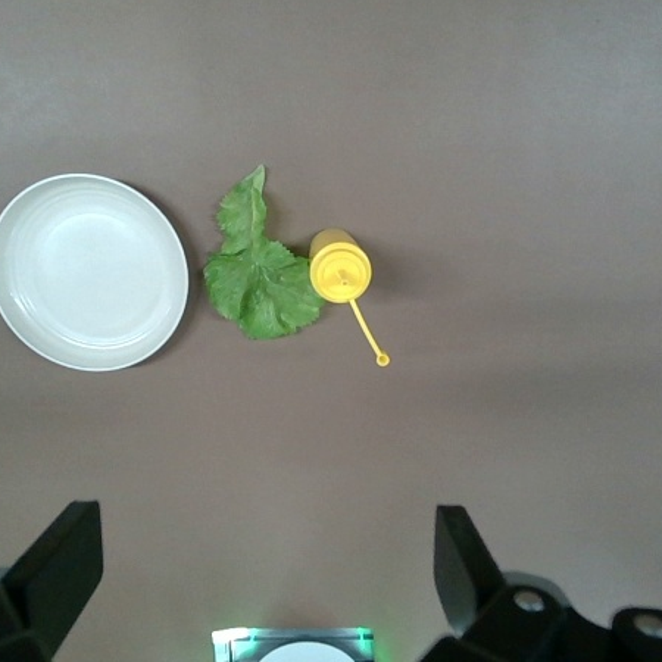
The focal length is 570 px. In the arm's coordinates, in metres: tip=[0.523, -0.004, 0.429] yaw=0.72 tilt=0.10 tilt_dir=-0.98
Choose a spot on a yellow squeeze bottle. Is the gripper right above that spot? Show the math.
Yellow squeeze bottle: pixel (342, 271)
Spot straight below the gripper: (300, 285)
Offset right in the image: about 0.034 m
Offset up in the image: about 0.031 m
Image right, in the arm's axes = (cos(yaw), sin(yaw)) = (cos(0.72), sin(0.72)) = (0.752, 0.659)
Image up, in the arm's axes = (-sin(yaw), cos(yaw)) = (-0.659, 0.752)
Move = offset right * image right + offset up * image up = 0.034 * (0.752, 0.659) + 0.031 * (-0.659, 0.752) = (0.005, 0.046) m
New position = tip + move = (0.523, -0.004) + (0.005, 0.046) = (0.528, 0.042) m
Distance to move = sqrt(0.005^2 + 0.046^2) = 0.046 m
Lined up (within 0.02 m)? 0.046 >= 0.02, so no
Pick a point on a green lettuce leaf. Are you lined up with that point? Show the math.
Green lettuce leaf: pixel (259, 287)
Spot straight below the gripper: (300, 285)
Offset right in the image: about -0.042 m
Offset up in the image: about -0.003 m
Image right, in the arm's axes = (cos(yaw), sin(yaw)) = (cos(0.72), sin(0.72)) = (0.752, 0.659)
Image up, in the arm's axes = (-sin(yaw), cos(yaw)) = (-0.659, 0.752)
Move = offset right * image right + offset up * image up = -0.042 * (0.752, 0.659) + (-0.003) * (-0.659, 0.752) = (-0.030, -0.030) m
New position = tip + move = (0.523, -0.004) + (-0.030, -0.030) = (0.493, -0.034) m
Distance to move = sqrt((-0.030)^2 + (-0.030)^2) = 0.042 m
Lined up (within 0.02 m)? 0.042 >= 0.02, so no
